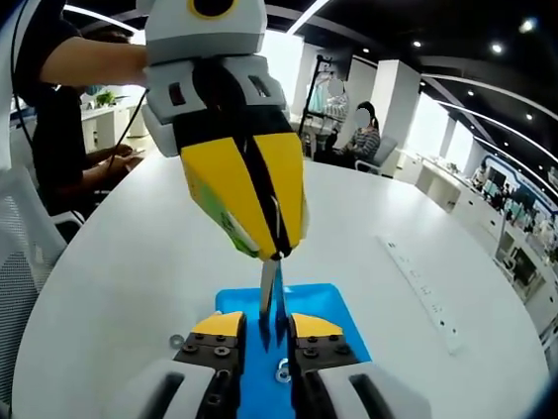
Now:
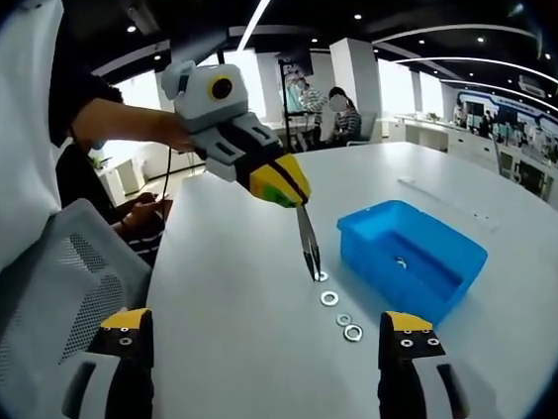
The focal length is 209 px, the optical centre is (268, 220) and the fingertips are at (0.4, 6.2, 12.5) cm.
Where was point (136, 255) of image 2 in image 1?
[55, 228]
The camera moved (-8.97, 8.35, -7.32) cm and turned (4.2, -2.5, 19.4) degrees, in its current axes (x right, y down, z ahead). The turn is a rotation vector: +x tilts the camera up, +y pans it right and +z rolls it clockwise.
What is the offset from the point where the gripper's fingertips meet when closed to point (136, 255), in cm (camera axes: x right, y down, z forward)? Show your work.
In image 1: (55, 228)
Lens distortion: too large to triangulate
Depth ≈ 27.3 cm
Right of the camera ≈ -20.3 cm
Down from the camera ≈ 5.4 cm
Offset = (right, down, depth) − fingertips = (-20.3, 5.4, 27.3) − (0.4, 6.2, 12.5) = (-20.7, -0.8, 14.8) cm
Between the fingers? no
